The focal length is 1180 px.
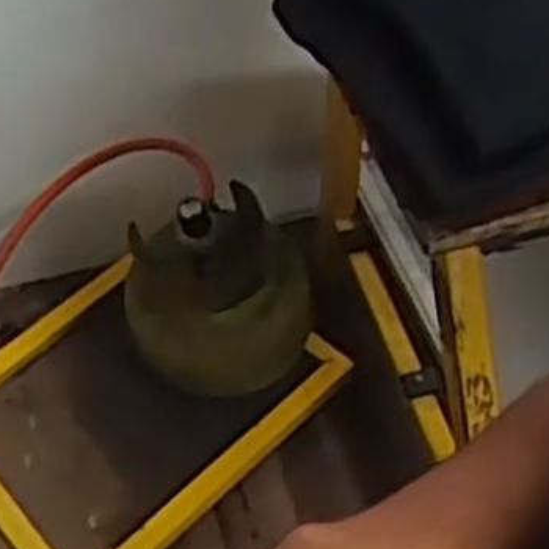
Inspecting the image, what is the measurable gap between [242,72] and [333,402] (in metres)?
0.513

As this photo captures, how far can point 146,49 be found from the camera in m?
1.685

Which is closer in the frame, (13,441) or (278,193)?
(13,441)

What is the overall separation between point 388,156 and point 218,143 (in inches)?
38.39

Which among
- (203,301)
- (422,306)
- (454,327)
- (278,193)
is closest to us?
(454,327)

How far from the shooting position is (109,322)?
1755mm

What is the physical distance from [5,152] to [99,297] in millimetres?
248

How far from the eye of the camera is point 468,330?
137.4 centimetres

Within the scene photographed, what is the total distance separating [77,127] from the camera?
173.1 centimetres

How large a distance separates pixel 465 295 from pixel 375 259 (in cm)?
39.3

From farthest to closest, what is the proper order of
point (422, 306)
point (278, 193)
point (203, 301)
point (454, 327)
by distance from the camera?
point (278, 193) > point (422, 306) > point (203, 301) > point (454, 327)

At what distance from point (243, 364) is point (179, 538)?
25.1cm

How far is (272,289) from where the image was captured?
1543 mm

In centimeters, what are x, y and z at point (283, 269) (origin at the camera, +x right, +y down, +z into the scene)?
(1.2, -0.7, 159.4)

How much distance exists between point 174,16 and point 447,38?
77.1 centimetres

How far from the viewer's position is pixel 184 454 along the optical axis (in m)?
1.630

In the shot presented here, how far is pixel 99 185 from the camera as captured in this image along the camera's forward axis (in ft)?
5.556

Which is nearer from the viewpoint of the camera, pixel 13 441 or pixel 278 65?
pixel 13 441

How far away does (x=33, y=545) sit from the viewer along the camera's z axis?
4.897 ft

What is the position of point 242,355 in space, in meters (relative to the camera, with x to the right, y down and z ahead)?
(-0.044, 0.110, 1.598)

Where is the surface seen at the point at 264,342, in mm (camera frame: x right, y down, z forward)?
(-14, 94, 1609)

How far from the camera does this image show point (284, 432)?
169.2 centimetres
